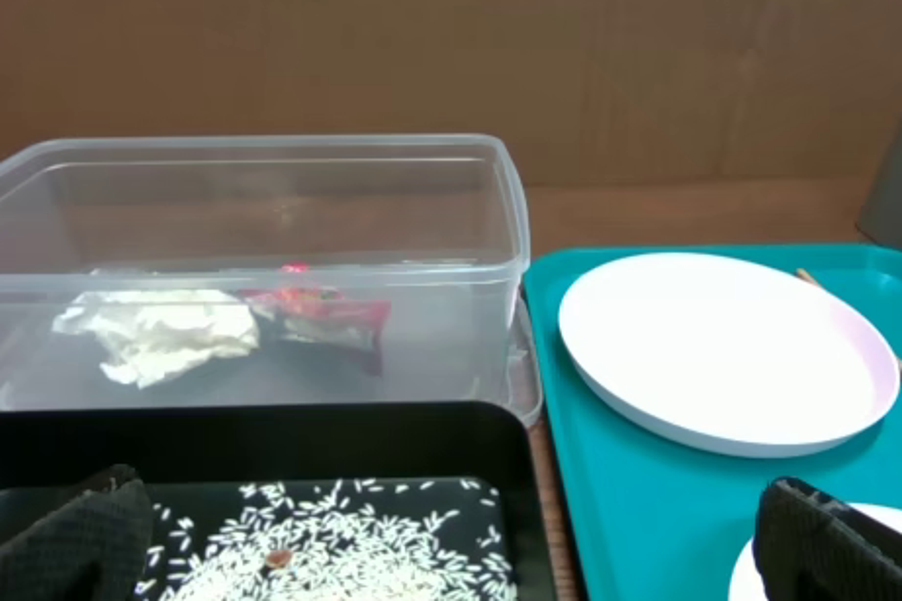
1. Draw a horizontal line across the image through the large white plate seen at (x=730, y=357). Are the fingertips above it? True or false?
False
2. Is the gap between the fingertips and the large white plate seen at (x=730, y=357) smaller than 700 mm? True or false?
True
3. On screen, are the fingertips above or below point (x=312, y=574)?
Above
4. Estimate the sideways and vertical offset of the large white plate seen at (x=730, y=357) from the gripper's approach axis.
Right 164 mm / down 137 mm
